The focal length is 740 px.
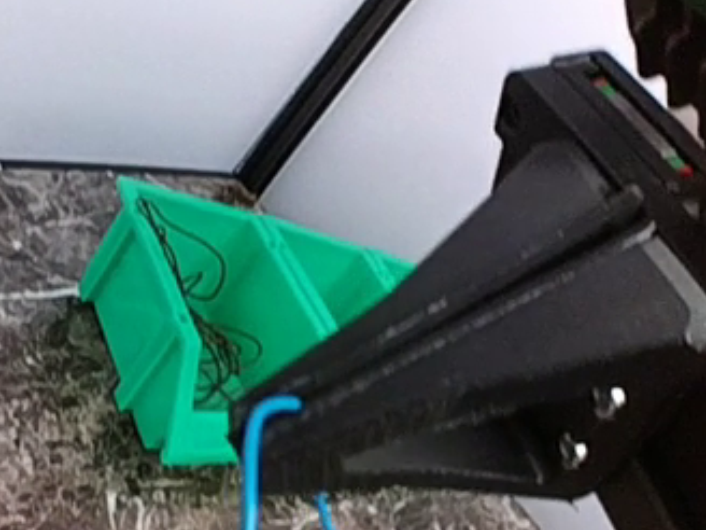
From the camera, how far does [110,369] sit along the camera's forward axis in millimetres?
431

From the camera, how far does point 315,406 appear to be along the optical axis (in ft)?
0.394

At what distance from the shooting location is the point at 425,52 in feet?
2.476

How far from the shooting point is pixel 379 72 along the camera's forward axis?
0.781 meters

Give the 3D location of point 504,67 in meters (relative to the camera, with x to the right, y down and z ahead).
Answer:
(0.153, -0.197, 0.715)

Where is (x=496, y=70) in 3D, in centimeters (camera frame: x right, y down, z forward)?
(14.5, -19.6, 71.9)

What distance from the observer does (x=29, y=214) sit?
1.619ft

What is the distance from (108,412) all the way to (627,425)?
341mm

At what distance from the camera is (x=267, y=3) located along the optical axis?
656 mm

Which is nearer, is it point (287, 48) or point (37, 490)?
point (37, 490)

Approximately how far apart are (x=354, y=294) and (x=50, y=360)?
0.905ft

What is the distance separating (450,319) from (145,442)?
0.321 m

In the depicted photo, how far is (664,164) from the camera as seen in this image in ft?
0.425

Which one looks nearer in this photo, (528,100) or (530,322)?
(530,322)

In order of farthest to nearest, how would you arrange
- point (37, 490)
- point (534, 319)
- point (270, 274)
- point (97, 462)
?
point (270, 274), point (97, 462), point (37, 490), point (534, 319)

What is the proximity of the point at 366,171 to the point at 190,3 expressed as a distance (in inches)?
11.13

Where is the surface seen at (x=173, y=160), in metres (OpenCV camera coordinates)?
(-0.181, -0.108, 0.734)

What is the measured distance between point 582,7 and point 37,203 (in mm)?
526

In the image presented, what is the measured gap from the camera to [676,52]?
0.296 ft

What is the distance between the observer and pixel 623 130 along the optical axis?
13.6cm

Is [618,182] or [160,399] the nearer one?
[618,182]

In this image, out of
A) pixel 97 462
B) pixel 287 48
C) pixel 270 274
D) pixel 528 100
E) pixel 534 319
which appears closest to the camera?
pixel 534 319

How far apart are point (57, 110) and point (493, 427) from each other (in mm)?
524
